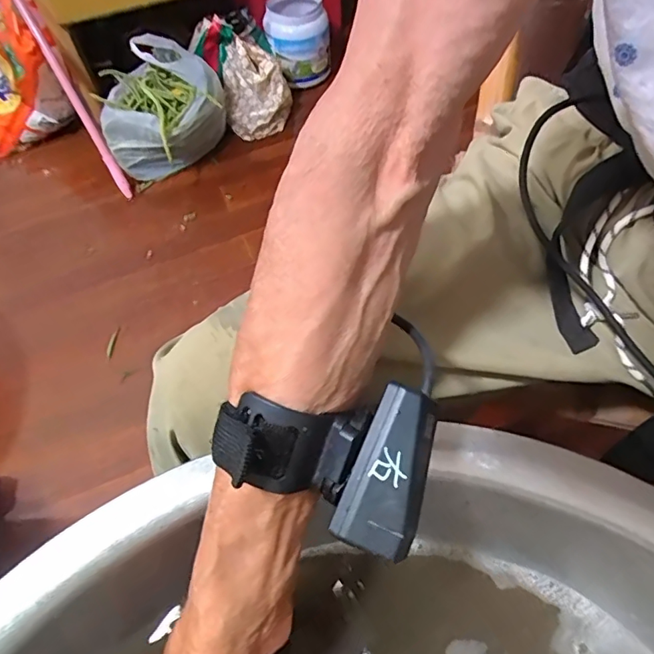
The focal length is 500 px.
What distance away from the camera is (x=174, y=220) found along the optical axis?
93.9cm

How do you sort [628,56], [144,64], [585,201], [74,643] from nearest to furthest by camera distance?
[628,56]
[74,643]
[585,201]
[144,64]

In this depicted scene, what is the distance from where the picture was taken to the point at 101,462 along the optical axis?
26.84 inches

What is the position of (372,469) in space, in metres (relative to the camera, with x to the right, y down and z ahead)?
(0.019, 0.059, 0.207)

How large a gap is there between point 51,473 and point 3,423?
0.12 meters

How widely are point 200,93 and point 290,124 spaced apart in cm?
23.2

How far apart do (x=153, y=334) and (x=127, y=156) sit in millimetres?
388

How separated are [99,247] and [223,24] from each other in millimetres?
522

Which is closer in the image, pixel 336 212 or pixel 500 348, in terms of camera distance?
pixel 336 212

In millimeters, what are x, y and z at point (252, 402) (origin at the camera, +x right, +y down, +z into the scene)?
(-31, 31, 208)

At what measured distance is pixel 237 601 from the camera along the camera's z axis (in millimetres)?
206

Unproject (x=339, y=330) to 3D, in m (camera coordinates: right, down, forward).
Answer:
(0.005, 0.002, 0.207)

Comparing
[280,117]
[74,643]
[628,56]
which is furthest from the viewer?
[280,117]

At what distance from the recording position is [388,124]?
19.4 centimetres

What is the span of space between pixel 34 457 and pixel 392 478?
2.205 feet

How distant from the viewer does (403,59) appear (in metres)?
0.18

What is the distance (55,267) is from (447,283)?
2.731 ft

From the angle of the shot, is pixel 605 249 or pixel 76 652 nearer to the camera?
pixel 76 652

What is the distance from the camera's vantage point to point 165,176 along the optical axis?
101.2 cm

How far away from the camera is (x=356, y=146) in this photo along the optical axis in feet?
0.64

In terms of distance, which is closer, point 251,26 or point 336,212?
point 336,212

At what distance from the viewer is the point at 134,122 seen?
92.1 cm

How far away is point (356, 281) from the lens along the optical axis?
8.18 inches
